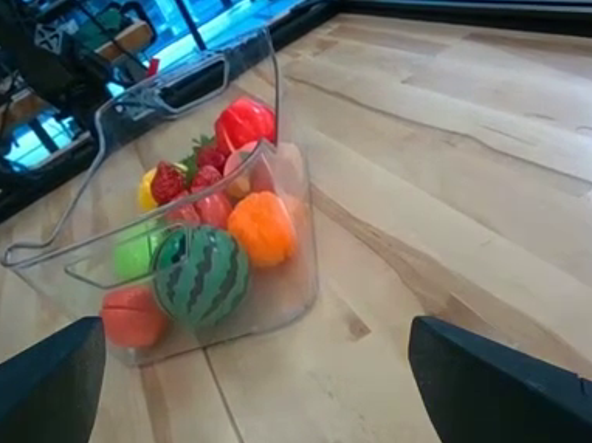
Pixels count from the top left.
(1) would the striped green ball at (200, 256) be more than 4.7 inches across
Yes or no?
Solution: No
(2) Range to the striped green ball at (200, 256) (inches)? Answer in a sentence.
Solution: The camera is 11.3 inches from the striped green ball at (200, 256).
